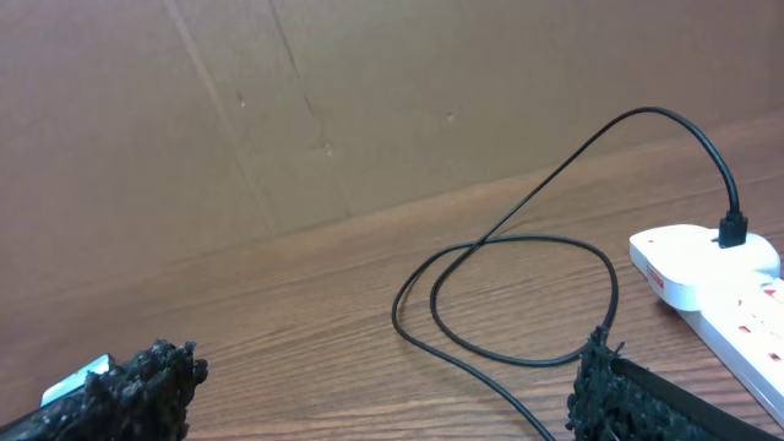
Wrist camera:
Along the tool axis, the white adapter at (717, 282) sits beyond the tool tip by 15 cm.
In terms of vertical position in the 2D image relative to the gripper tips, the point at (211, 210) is further up.
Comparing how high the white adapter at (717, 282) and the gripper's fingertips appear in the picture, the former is higher.
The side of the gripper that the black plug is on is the right.
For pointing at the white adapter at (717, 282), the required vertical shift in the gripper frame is down.
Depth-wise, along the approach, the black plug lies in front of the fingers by 16 cm.
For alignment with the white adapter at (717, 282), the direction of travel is right.
